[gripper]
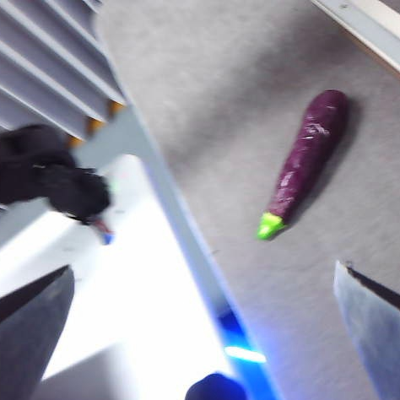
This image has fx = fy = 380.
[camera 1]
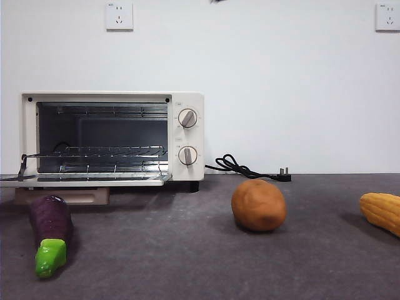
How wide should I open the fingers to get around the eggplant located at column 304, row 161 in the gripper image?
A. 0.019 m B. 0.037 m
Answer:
B
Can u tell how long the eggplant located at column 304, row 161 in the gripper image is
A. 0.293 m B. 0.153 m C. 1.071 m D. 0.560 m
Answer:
B
